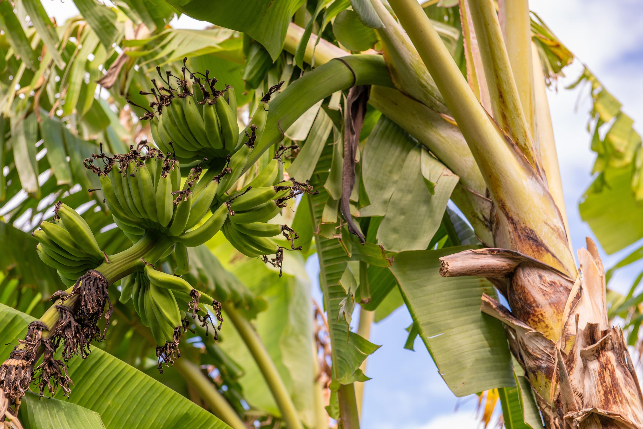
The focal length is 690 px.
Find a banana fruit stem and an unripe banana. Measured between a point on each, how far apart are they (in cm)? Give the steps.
Banana fruit stem: at (120, 266), depth ≈ 134.5 cm
Unripe banana: at (147, 189), depth ≈ 135.0 cm
Difference in the image plane ≈ 15.8 cm
Depth difference = 135.0 - 134.5 = 0.5 cm
Total distance = sqrt(difference in the image plane^2 + depth difference^2) = sqrt(15.8^2 + 0.5^2) = 15.8 cm
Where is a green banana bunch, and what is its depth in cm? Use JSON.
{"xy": [159, 196], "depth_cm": 134.3}
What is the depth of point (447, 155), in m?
1.980
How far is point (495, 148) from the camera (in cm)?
176.0
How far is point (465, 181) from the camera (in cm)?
195.5
